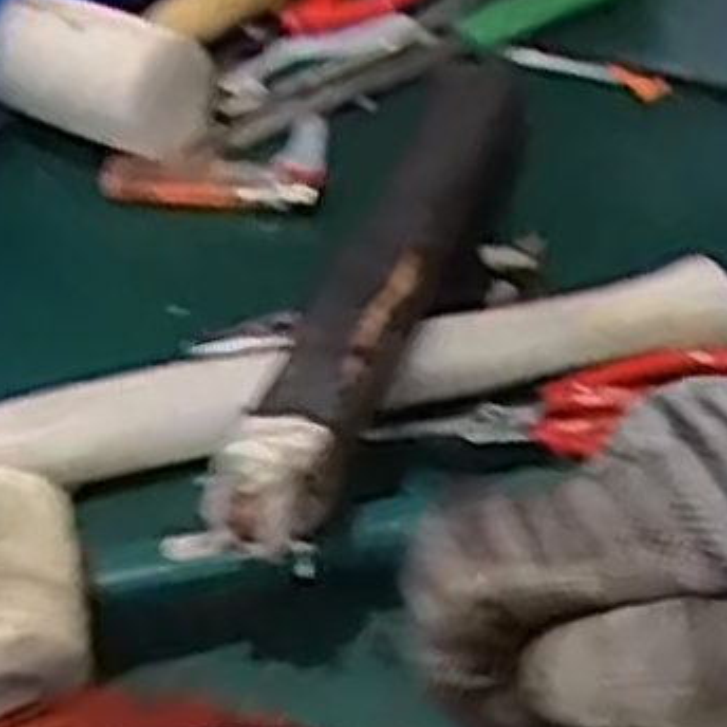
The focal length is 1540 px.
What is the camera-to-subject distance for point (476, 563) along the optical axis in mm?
252

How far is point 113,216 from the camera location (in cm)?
63.0

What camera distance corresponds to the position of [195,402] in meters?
0.506

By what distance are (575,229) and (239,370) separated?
8.79 inches

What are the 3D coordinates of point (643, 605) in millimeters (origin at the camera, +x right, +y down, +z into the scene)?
(45, 39, 245)

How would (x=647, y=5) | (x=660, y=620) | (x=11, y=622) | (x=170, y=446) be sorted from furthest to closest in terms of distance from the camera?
(x=647, y=5), (x=170, y=446), (x=11, y=622), (x=660, y=620)

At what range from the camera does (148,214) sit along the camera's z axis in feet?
2.047

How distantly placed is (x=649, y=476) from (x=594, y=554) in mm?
17

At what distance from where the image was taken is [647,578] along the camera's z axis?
24.7 centimetres

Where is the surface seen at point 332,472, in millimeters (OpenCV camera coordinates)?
(-8, 30, 430)

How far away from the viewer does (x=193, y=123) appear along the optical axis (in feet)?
2.054

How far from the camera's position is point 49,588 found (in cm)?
41.6

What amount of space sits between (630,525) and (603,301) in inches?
11.52

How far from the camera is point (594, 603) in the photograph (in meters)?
0.250

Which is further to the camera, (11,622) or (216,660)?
(216,660)

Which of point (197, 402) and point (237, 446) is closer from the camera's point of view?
point (237, 446)

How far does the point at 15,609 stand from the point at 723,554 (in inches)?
8.62

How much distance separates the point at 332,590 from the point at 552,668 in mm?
195

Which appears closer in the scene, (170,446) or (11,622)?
(11,622)

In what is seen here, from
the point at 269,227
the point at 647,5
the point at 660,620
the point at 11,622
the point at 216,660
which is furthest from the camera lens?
the point at 647,5

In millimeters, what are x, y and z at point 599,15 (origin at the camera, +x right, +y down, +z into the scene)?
(115, -170, 744)

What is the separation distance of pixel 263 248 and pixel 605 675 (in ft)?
1.251

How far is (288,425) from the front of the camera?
1.421 ft
